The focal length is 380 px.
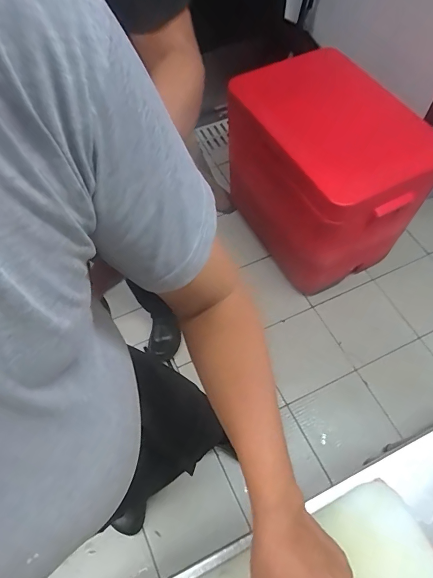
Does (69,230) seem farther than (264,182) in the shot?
No

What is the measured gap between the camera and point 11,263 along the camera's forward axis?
0.203 m

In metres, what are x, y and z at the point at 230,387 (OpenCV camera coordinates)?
(0.014, 0.101, 0.384)

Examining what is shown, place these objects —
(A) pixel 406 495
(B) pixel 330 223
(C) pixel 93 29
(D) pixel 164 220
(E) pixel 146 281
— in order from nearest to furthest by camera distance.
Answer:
(C) pixel 93 29 → (D) pixel 164 220 → (E) pixel 146 281 → (A) pixel 406 495 → (B) pixel 330 223

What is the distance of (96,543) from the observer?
1145mm

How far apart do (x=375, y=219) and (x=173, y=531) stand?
1.191m

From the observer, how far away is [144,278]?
0.322 metres

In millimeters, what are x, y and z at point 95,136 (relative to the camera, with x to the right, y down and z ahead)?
(-66, -83, 217)

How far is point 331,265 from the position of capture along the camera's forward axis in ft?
4.557

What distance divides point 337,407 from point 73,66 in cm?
144.4

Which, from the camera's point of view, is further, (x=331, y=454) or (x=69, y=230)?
(x=331, y=454)

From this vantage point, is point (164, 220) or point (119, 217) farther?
point (164, 220)

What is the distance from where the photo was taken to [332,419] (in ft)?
4.566

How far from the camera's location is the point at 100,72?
8.25 inches

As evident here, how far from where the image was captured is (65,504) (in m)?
0.294

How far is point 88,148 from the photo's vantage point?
0.215m

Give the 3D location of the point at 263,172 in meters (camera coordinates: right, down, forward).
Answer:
(0.165, -0.400, 1.350)

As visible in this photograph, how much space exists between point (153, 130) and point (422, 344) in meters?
1.635

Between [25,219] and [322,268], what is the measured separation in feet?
4.248

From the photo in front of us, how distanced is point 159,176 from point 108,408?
201mm

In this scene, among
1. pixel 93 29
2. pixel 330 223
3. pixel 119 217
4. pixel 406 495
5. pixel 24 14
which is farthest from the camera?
pixel 330 223

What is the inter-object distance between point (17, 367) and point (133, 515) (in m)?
1.189

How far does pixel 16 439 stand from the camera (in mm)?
238
